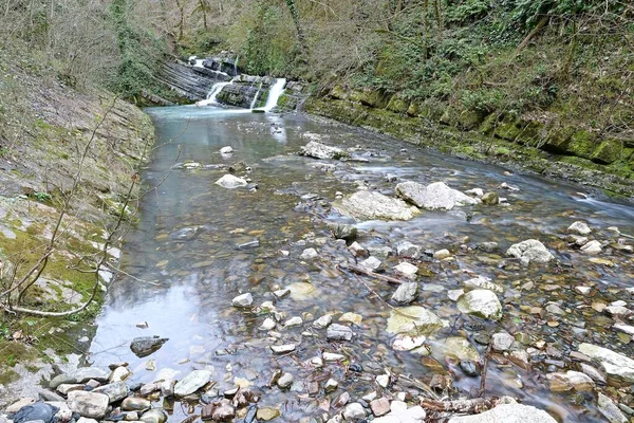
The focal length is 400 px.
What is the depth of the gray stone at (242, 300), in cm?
368.0
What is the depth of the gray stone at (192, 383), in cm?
265.8
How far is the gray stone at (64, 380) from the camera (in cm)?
258.0
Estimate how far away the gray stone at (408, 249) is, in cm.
459.0
